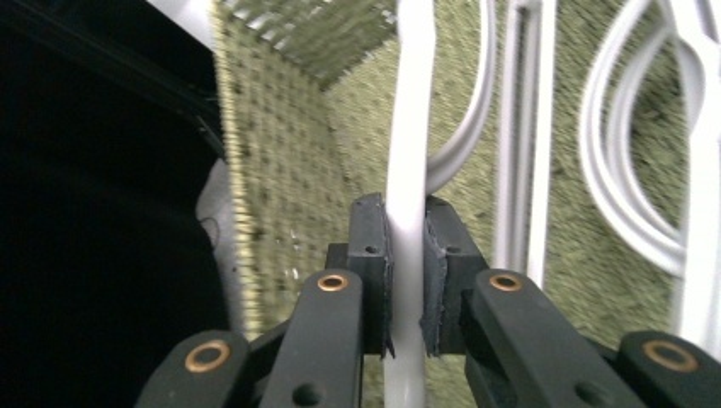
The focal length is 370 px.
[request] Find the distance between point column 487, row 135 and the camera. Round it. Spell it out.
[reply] twenty-four centimetres
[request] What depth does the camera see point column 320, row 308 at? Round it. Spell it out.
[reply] seven centimetres
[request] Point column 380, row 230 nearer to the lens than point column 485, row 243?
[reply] yes
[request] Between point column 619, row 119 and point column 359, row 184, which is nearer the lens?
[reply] point column 619, row 119
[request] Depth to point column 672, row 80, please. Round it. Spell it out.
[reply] nineteen centimetres
